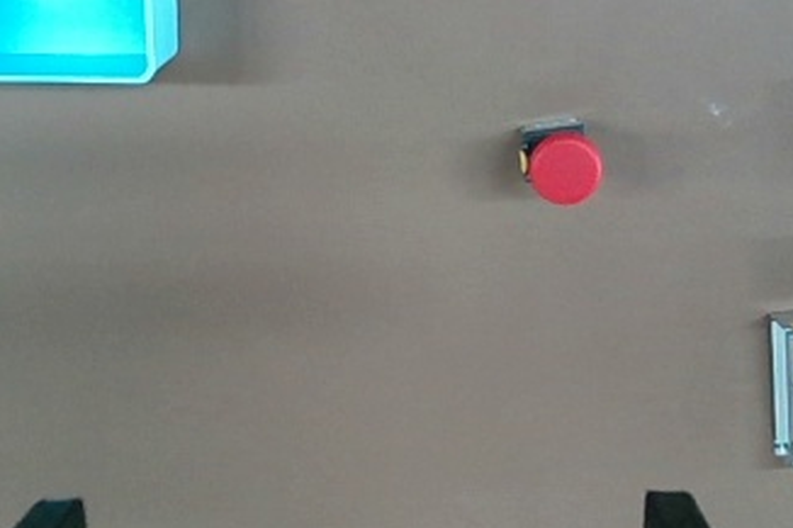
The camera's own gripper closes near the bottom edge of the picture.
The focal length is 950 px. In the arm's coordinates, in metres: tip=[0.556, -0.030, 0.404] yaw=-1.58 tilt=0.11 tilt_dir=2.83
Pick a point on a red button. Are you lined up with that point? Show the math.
Red button: at (565, 161)
Where the gripper would land: (437, 130)
Gap right in the picture: about 0.069 m
Gap up in the picture: about -0.005 m
Picture right, in the arm's axes = (cos(yaw), sin(yaw)) = (cos(-1.58), sin(-1.58)) = (-0.009, -1.000)
Picture up, in the arm's axes = (-sin(yaw), cos(yaw)) = (1.000, -0.009)
Move = gap right * picture right + gap up * picture up = 0.069 * (-0.009, -1.000) + (-0.005) * (1.000, -0.009) = (-0.006, -0.069) m
Goal = tip + move = (0.556, -0.030) + (-0.006, -0.069) = (0.550, -0.099) m
Distance to move = sqrt((-0.006)^2 + (-0.069)^2) = 0.069 m
Lined up (within 0.02 m)? 0.069 >= 0.02, so no
